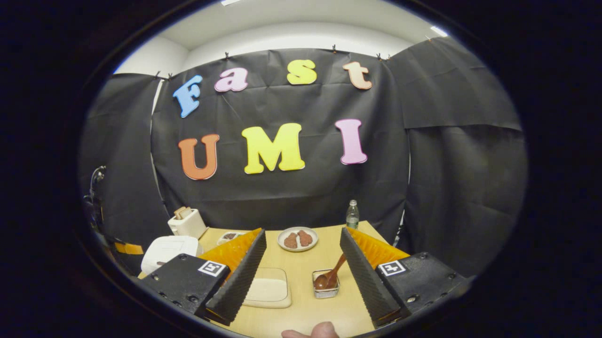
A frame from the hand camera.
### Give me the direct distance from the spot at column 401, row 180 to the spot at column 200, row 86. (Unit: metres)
About 1.61 m apart.

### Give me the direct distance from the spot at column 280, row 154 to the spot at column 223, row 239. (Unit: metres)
About 0.64 m apart.

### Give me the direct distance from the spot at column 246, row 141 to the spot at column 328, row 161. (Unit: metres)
About 0.50 m apart.

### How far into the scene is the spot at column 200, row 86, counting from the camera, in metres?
It's about 0.71 m away.

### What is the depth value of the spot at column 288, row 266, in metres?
Looks like 0.49 m.

